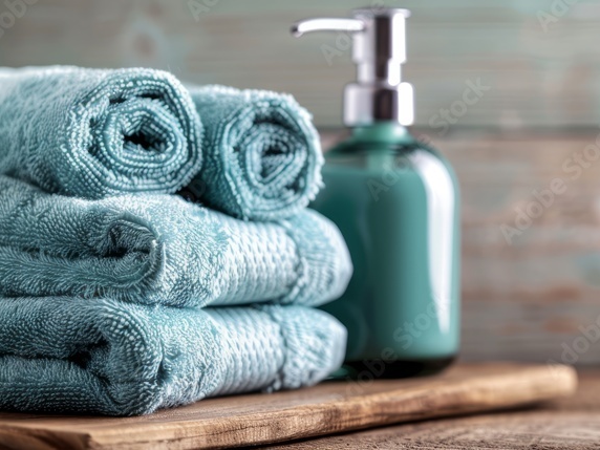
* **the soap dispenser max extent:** 182 mm
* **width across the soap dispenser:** 72 mm
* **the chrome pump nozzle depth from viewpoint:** 828 mm
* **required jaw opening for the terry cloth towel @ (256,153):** 66 mm
